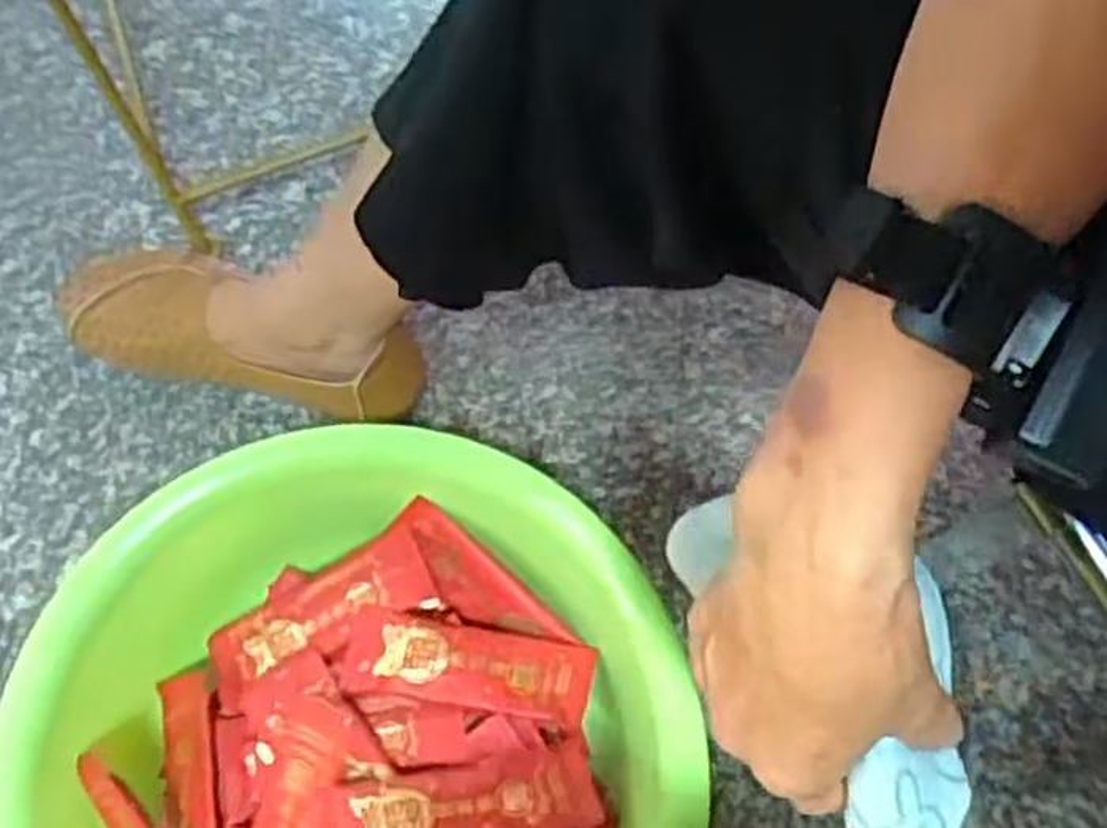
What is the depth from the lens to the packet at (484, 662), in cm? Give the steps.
Opposite edges: (343, 650), (590, 688)
Real span across the line of sight ≈ 13.7 cm
Apparent span = √((590 - 343)² + (688 - 650)²) = 250 px
Focal length ≈ 1060 px
Depth = focal length · real span / apparent span = 1060 · 13.7 / 250 = 58.1 cm
